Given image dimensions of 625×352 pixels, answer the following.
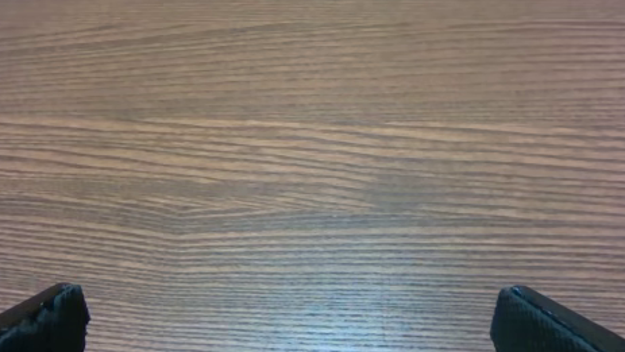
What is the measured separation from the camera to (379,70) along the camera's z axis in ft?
1.090

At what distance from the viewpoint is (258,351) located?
212 millimetres

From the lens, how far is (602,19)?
36.3cm

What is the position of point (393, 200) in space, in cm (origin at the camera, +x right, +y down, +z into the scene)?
(4.7, 1.4, 26.2)

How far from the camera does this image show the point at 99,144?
0.295 metres

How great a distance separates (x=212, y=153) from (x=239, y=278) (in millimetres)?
92

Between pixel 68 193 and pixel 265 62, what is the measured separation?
17.2 cm

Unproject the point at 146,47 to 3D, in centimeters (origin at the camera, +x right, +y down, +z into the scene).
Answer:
(-14.3, -11.0, 36.2)

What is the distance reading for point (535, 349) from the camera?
85mm

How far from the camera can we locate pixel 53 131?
1.002ft

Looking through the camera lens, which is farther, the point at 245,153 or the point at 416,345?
the point at 245,153

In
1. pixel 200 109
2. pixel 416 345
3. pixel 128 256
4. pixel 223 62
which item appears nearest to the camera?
pixel 416 345

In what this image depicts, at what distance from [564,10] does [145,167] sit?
364 mm

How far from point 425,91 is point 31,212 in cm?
27.5

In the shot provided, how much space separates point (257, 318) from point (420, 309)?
8.1cm

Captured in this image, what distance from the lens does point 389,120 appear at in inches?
11.86

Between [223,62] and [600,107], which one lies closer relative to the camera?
[600,107]

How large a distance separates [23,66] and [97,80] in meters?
0.076

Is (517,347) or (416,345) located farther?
(416,345)

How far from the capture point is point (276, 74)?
1.098 ft

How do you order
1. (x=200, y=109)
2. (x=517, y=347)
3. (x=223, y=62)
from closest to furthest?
1. (x=517, y=347)
2. (x=200, y=109)
3. (x=223, y=62)

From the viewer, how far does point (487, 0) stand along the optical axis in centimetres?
38.7

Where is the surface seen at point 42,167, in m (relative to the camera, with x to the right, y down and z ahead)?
(-0.182, -0.005, 0.284)
